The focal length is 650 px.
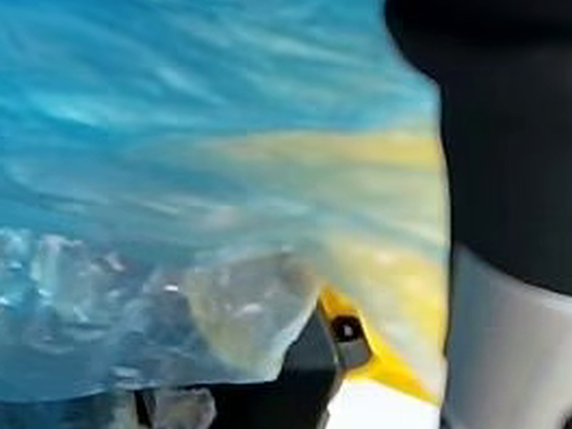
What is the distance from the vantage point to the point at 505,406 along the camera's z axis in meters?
0.075

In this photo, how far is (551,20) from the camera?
0.170ft

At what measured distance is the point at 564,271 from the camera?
64mm

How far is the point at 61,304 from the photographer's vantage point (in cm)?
22.0

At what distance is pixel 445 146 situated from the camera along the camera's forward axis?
0.067 metres
